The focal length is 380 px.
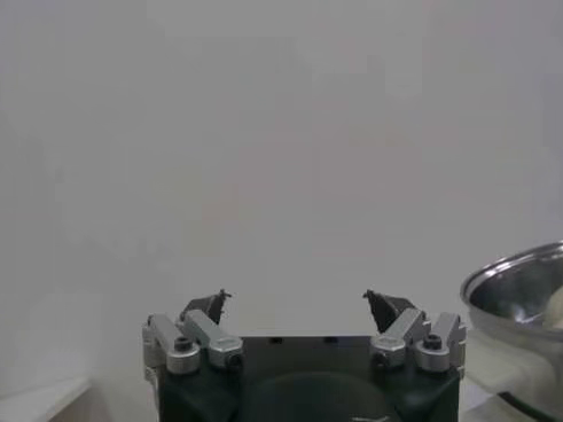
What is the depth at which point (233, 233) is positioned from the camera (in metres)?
0.692

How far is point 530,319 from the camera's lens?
1.285ft

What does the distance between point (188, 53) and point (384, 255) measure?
511mm

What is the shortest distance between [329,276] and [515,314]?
1.079ft

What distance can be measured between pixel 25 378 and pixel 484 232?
900 millimetres

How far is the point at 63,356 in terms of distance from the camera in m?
0.717

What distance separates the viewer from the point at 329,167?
676mm

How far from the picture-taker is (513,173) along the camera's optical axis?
643 millimetres

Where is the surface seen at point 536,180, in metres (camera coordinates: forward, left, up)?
(0.640, -0.431, 0.051)

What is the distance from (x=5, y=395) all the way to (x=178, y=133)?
2.013 feet

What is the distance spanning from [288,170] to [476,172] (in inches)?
12.80

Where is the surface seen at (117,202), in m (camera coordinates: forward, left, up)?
(0.705, 0.309, 0.016)

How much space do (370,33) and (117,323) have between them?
2.321ft

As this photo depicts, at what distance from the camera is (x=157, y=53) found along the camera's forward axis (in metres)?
0.694

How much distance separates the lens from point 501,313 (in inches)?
15.20

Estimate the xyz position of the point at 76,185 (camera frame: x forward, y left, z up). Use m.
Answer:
(0.709, 0.391, 0.049)

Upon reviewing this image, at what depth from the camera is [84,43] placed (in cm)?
70.2

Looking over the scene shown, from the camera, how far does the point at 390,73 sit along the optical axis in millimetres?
665
